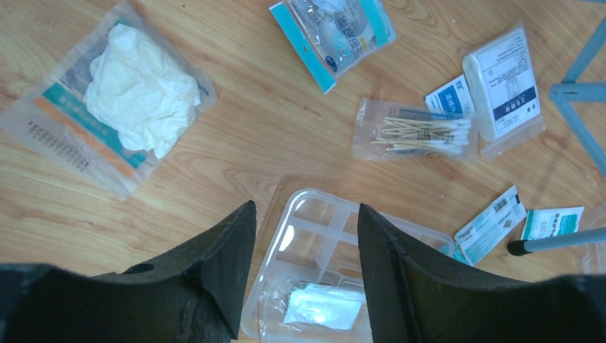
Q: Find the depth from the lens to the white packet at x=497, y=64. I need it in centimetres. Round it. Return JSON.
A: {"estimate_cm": 31}
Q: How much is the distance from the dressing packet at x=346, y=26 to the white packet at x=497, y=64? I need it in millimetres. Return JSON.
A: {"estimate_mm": 164}
